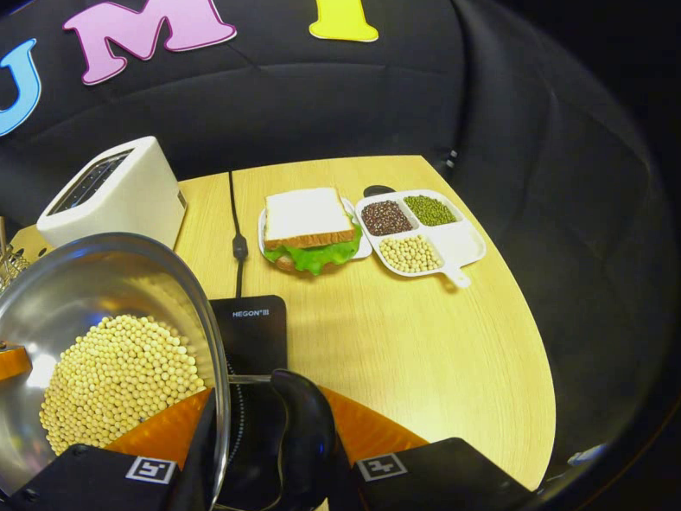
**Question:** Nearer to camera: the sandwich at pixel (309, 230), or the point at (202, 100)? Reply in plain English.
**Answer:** The sandwich at pixel (309, 230), by the look of it.

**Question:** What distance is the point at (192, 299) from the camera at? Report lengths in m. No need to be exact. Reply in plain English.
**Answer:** Somewhere near 0.12 metres.

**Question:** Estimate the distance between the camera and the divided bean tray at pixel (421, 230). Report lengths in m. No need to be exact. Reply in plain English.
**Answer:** Somewhere near 0.34 metres.

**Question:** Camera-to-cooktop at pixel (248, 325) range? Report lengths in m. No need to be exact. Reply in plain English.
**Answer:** 0.22 metres from the camera.

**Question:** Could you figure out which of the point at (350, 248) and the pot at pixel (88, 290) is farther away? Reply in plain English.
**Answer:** That would be the point at (350, 248).

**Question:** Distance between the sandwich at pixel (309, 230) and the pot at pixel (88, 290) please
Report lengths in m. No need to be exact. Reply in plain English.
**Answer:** Around 0.23 metres, point to point.

